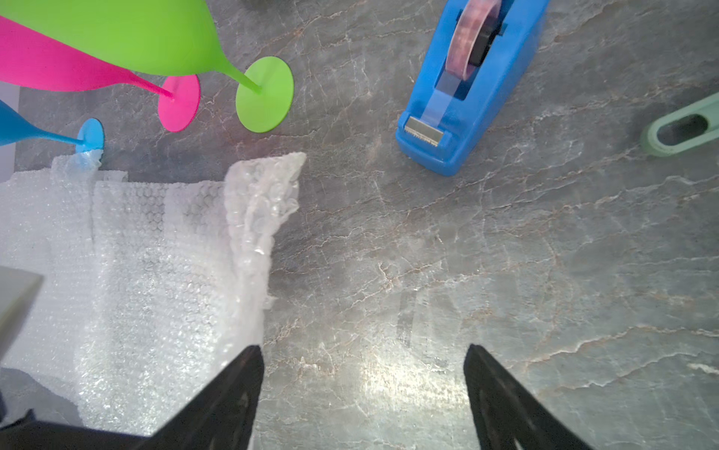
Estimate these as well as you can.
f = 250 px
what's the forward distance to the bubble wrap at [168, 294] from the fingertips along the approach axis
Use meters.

Looks like 0.167 m.

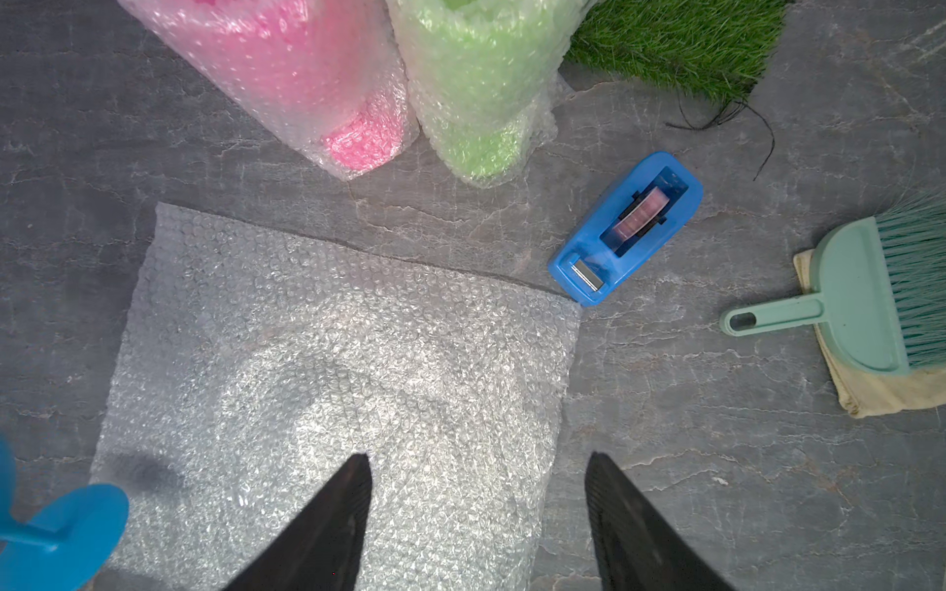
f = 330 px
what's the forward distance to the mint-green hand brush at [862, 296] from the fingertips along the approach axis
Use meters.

Looks like 0.178 m.

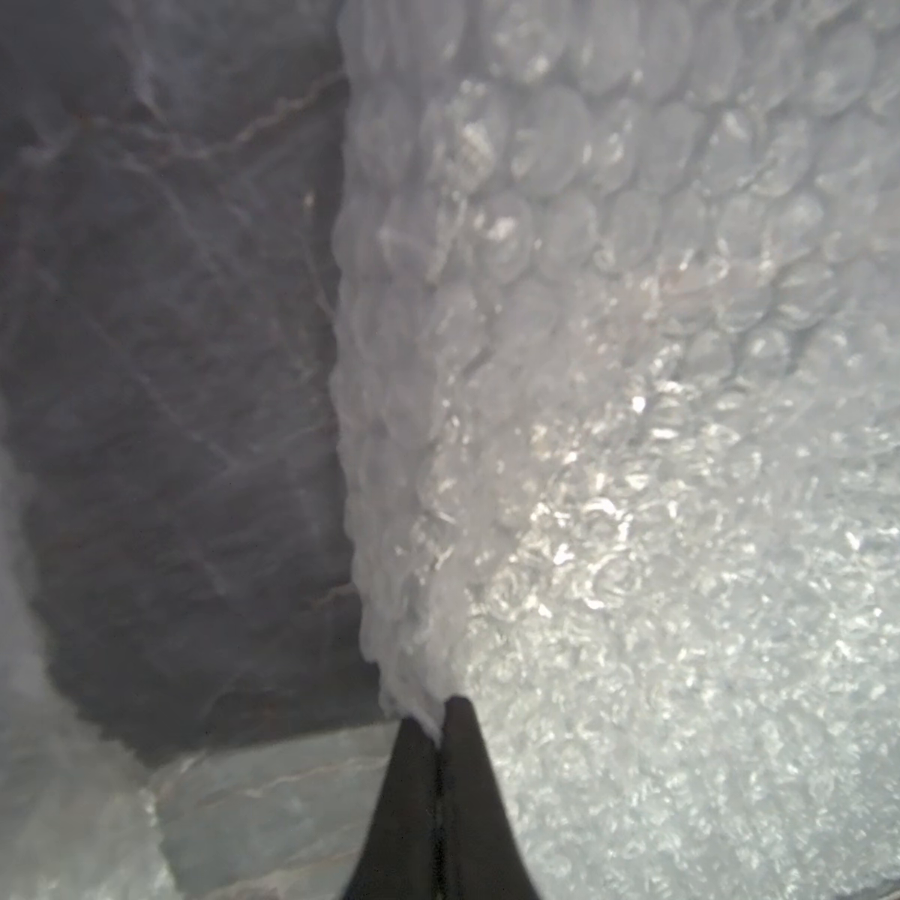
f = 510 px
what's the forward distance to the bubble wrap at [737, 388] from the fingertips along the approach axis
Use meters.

Looks like 0.017 m.

